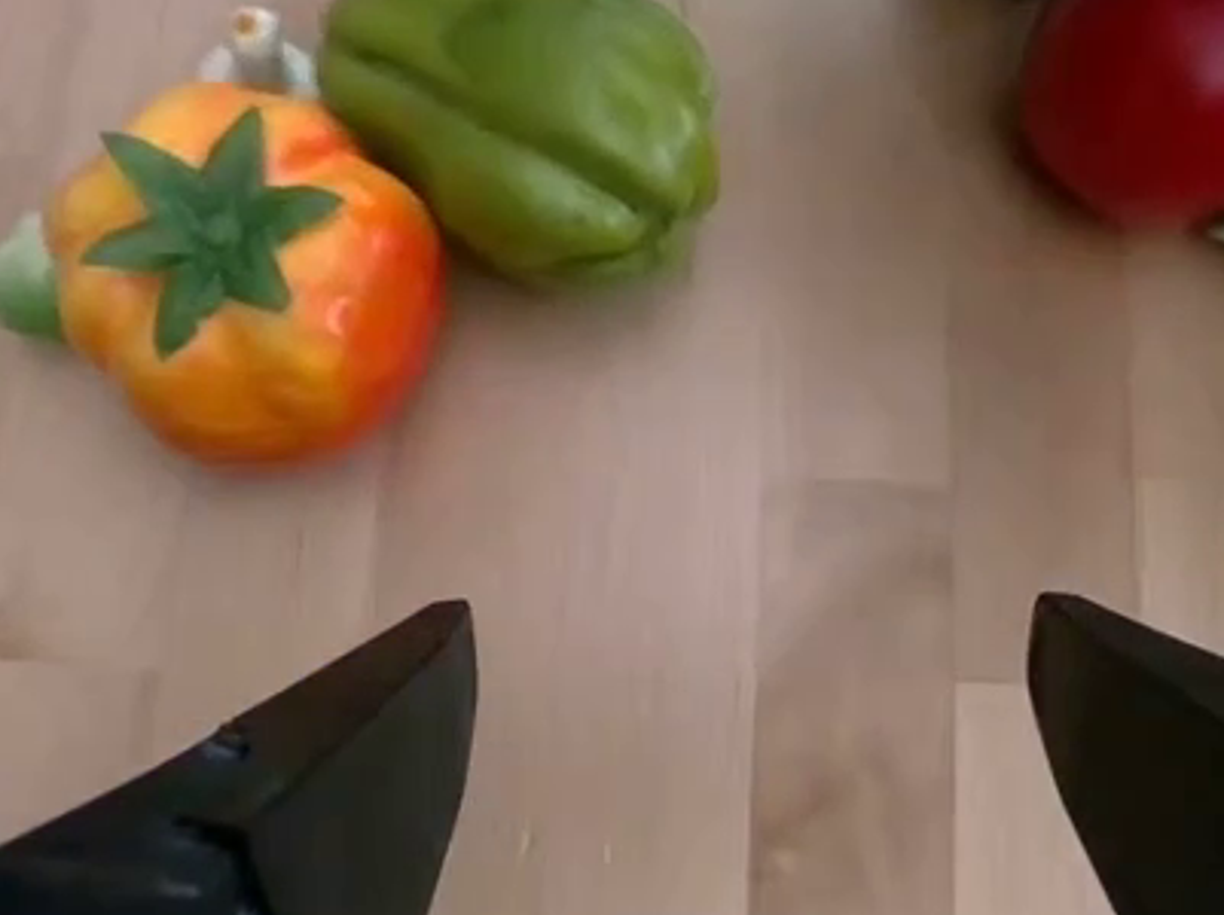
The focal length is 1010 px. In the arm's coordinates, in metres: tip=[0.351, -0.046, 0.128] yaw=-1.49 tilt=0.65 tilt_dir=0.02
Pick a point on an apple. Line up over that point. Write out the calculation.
Apple: pixel (1182, 65)
Going straight down, the gripper lands at: (665, 729)
Gap right in the picture ≈ 0.112 m
Gap up in the picture ≈ 0.140 m
Picture right, in the arm's axes = (cos(yaw), sin(yaw)) = (cos(-1.49), sin(-1.49)) = (0.081, -0.997)
Picture up, in the arm's axes = (-sin(yaw), cos(yaw)) = (0.997, 0.081)
Move = gap right · picture right + gap up · picture up = 0.112 · (0.081, -0.997) + 0.140 · (0.997, 0.081) = (0.149, -0.100) m
Goal = tip + move = (0.351, -0.046) + (0.149, -0.100) = (0.500, -0.146) m
Length of the move = √(0.149² + (-0.100)²) = 0.179 m
Lined up before the move (within 0.02 m)? 0.179 ≥ 0.02, so no
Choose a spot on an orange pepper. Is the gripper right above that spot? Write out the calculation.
Orange pepper: pixel (251, 272)
Going straight down, the gripper lands at: (665, 729)
Gap right in the picture ≈ -0.083 m
Gap up in the picture ≈ 0.080 m
Picture right, in the arm's axes = (cos(yaw), sin(yaw)) = (cos(-1.49), sin(-1.49)) = (0.081, -0.997)
Picture up, in the arm's axes = (-sin(yaw), cos(yaw)) = (0.997, 0.081)
Move = gap right · picture right + gap up · picture up = -0.083 · (0.081, -0.997) + 0.080 · (0.997, 0.081) = (0.073, 0.089) m
Goal = tip + move = (0.351, -0.046) + (0.073, 0.089) = (0.424, 0.043) m
Length of the move = √(0.073² + 0.089²) = 0.115 m
Lined up (within 0.02 m)? 0.115 ≥ 0.02, so no
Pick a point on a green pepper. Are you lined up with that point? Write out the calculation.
Green pepper: pixel (541, 114)
Going straight down, the gripper lands at: (665, 729)
Gap right in the picture ≈ -0.029 m
Gap up in the picture ≈ 0.121 m
Picture right, in the arm's axes = (cos(yaw), sin(yaw)) = (cos(-1.49), sin(-1.49)) = (0.081, -0.997)
Picture up, in the arm's axes = (-sin(yaw), cos(yaw)) = (0.997, 0.081)
Move = gap right · picture right + gap up · picture up = -0.029 · (0.081, -0.997) + 0.121 · (0.997, 0.081) = (0.118, 0.039) m
Goal = tip + move = (0.351, -0.046) + (0.118, 0.039) = (0.469, -0.007) m
Length of the move = √(0.118² + 0.039²) = 0.124 m
Lined up (within 0.02 m)? 0.124 ≥ 0.02, so no
